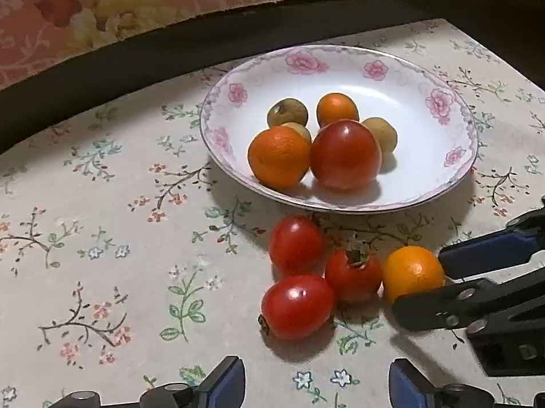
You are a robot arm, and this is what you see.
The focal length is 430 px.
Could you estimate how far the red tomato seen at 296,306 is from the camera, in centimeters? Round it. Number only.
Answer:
19
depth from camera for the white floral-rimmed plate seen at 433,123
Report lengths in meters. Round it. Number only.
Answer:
0.28
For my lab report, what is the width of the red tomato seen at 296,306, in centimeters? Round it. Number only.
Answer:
3
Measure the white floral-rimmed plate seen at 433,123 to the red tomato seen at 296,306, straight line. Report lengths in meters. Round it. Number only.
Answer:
0.18
